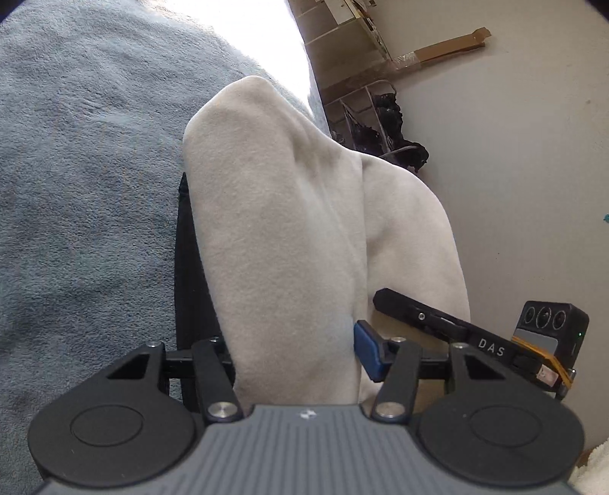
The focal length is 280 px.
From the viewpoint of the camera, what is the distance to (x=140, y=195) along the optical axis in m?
0.195

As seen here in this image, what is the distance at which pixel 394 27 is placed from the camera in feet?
4.838

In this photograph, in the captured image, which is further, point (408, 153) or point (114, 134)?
point (408, 153)

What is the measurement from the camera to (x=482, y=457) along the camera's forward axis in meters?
0.036

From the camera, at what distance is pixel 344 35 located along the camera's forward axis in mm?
1296

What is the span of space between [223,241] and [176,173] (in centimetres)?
17.2

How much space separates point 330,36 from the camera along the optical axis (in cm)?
132.6

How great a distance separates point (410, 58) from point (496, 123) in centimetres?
68.6

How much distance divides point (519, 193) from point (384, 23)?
151.4 centimetres

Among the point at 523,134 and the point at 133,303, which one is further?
the point at 523,134

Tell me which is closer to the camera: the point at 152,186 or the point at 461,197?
the point at 152,186

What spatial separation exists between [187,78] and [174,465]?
34.9 cm

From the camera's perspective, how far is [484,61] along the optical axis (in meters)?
1.212

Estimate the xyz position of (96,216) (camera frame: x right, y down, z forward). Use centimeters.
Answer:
(-15.1, -2.7, 15.9)

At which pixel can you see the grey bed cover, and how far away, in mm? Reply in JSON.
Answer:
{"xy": [83, 182], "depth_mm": 153}

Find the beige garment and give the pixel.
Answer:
(289,236)

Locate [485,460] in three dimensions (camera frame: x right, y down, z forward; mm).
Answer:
(34, 40, 35)

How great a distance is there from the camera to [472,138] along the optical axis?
1.311 m

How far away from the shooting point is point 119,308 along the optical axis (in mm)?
165
